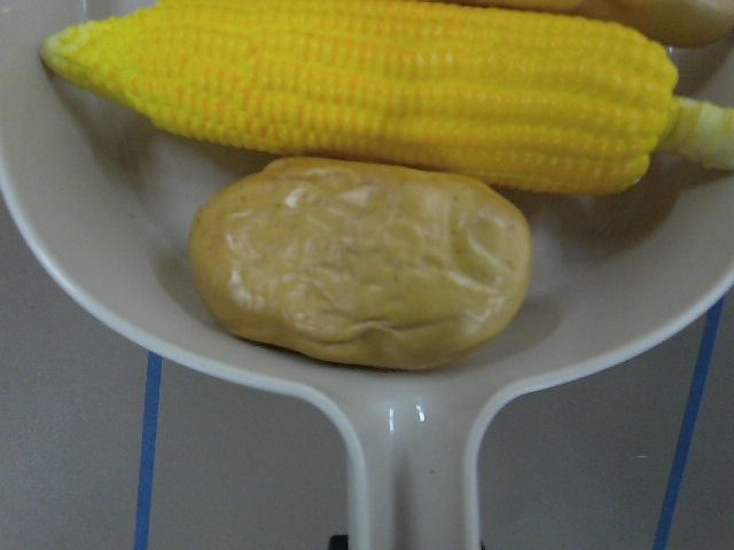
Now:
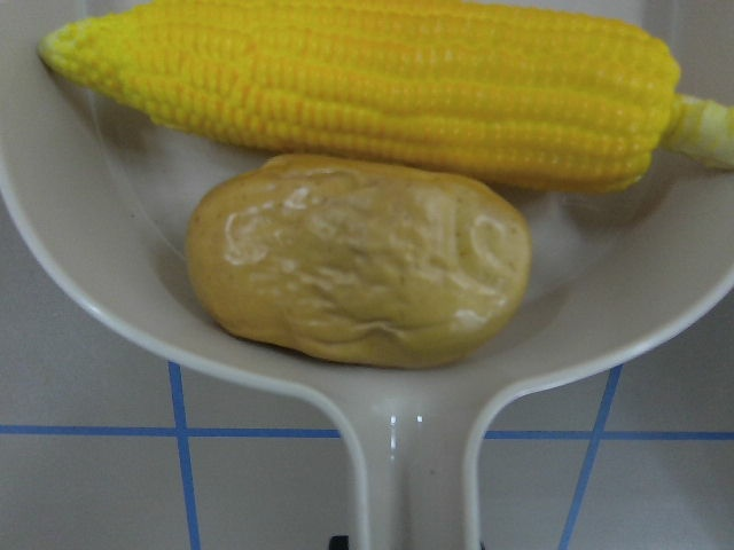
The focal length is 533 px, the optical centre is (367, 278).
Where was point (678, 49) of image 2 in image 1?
out of view
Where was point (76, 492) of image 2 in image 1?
out of view
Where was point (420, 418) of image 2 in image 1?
moved
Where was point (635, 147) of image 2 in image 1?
moved
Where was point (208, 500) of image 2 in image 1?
out of view
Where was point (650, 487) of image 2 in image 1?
out of view
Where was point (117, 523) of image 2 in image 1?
out of view
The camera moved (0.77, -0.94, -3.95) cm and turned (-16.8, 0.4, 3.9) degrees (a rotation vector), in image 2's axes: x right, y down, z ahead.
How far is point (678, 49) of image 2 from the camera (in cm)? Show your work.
Match in image 1: out of view, so can't triangulate
Depth ≈ 18.1 cm
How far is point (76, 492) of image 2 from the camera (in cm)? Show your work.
Match in image 1: out of view, so can't triangulate
Depth ≈ 52.2 cm
